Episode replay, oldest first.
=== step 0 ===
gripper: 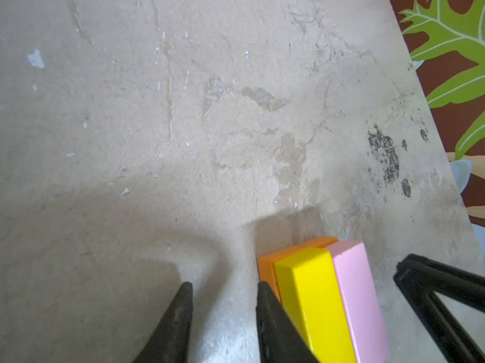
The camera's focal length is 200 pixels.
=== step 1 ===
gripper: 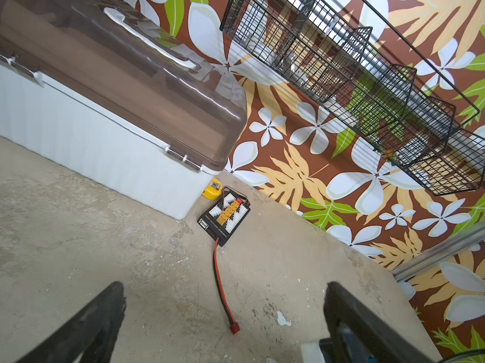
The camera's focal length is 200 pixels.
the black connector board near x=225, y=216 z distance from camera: 41cm.
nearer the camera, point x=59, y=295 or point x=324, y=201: Point x=59, y=295.
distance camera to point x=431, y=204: 67cm.
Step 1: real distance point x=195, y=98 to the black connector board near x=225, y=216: 23cm.
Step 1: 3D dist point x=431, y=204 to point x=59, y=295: 90cm.
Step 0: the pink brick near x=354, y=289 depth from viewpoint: 12cm.
